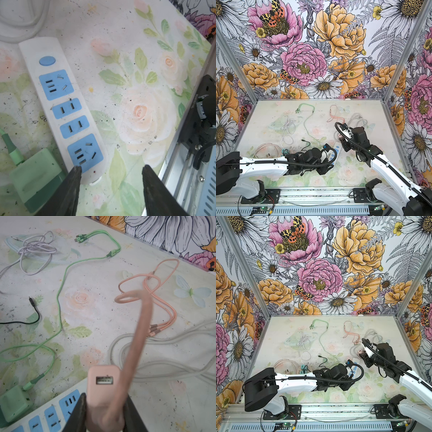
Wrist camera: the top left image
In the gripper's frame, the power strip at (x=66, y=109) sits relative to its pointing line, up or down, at 13 mm up.
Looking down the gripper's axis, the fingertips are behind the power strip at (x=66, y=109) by 74 mm.
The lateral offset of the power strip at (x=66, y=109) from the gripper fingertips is 57 mm to the left.
